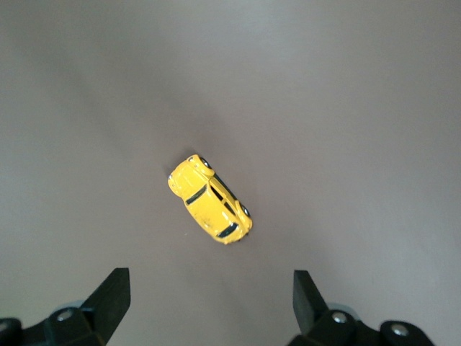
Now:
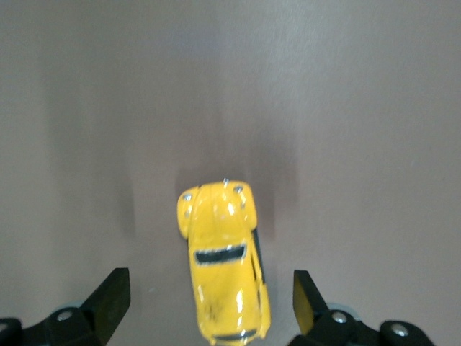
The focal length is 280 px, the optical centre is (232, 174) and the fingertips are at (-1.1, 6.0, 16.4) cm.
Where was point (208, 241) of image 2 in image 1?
[189, 192]
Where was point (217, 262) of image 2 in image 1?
[196, 199]
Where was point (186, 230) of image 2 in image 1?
[177, 192]
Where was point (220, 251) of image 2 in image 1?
[196, 193]
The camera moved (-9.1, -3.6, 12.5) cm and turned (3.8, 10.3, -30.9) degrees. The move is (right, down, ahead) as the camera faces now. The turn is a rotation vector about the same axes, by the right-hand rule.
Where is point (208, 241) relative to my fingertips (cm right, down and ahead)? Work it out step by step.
Same point in image 1: (189, 192)
Lens distortion: small
With the camera's turn undone = (189, 192) rotated by (-3.8, -10.3, 30.9) degrees = (129, 171)
Disparity in x = 129 - 208 = -79 px
Pixels from centre = 129 - 232 = -103 px
Depth = (focal length * move right - pixels from centre * move ahead) / disparity = (280 * (-9.1) - (-103) * 12.5) / (-79) = (-2548 - (-1287.5)) / (-79) = -1260.5 / (-79) = 16.0 cm
Right of the camera = (x - centre x) * depth / focal length = (208 - 232) * 16.0 / 280 = -1.4 cm
Down from the camera = (y - centre y) * depth / focal length = (241 - 174) * 16.0 / 280 = 3.8 cm
From the fingertips = (right, down, depth) - fingertips = (-1.4, 3.8, 16.0) - (-1.1, 6.0, 16.4) = (-0.3, -2.2, -0.4) cm
If I closed now, would that point be between the fingertips? no
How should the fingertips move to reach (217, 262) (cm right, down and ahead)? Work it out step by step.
Same point in image 1: (196, 199)
Lens distortion: small
With the camera's turn undone = (196, 199) rotated by (-3.8, -10.3, 30.9) degrees = (132, 182)
Disparity in x = 132 - 217 = -85 px
Pixels from centre = 132 - 232 = -100 px
Depth = (focal length * move right - pixels from centre * move ahead) / disparity = (280 * (-9.1) - (-100) * 12.5) / (-85) = (-2548 - (-1250)) / (-85) = -1298 / (-85) = 15.3 cm
Right of the camera = (x - centre x) * depth / focal length = (217 - 232) * 15.3 / 280 = -0.8 cm
Down from the camera = (y - centre y) * depth / focal length = (262 - 174) * 15.3 / 280 = 4.8 cm
From the fingertips = (right, down, depth) - fingertips = (-0.8, 4.8, 15.3) - (-1.1, 6.0, 16.4) = (0.3, -1.2, -1.1) cm
If I closed now, would that point be between the fingertips? maybe
